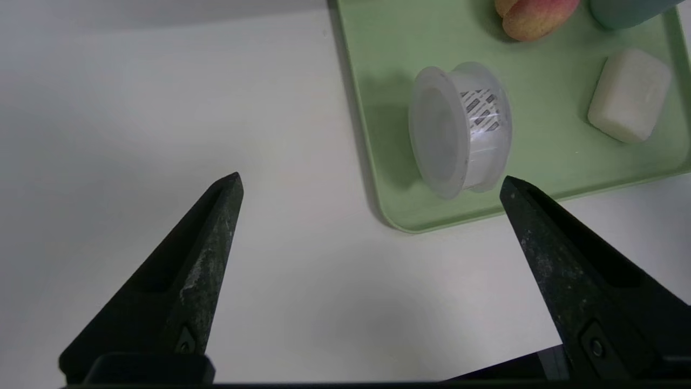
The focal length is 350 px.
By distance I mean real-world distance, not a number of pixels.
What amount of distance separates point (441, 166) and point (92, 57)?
0.31m

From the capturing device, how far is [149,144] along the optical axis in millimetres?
295

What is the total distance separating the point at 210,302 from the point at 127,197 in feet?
0.81

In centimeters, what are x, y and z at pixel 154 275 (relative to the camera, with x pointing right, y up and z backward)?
(-4.3, -1.8, -7.8)

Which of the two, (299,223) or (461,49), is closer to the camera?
(299,223)

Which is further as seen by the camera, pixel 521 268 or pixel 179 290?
pixel 521 268

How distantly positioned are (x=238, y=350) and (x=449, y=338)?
7.53 inches

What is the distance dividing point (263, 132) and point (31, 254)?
20.8cm

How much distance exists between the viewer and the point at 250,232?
30.4cm

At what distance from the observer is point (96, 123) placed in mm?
289

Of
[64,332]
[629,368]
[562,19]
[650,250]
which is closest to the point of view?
[629,368]

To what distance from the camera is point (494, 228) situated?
343 millimetres

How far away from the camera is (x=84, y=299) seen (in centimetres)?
27.7

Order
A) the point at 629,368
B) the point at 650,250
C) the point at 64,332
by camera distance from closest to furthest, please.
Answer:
the point at 629,368 → the point at 64,332 → the point at 650,250

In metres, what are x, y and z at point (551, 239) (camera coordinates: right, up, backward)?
(0.056, -0.011, -0.094)

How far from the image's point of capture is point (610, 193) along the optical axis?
14.51 inches

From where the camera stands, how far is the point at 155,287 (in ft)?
0.25

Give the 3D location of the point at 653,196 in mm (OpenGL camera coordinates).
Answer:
(338, 0, -377)

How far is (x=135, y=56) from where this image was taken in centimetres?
29.8

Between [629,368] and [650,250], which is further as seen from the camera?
[650,250]

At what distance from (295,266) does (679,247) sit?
416 millimetres

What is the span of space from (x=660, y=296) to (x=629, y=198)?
384 millimetres

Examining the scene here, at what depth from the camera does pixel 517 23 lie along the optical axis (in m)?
0.32
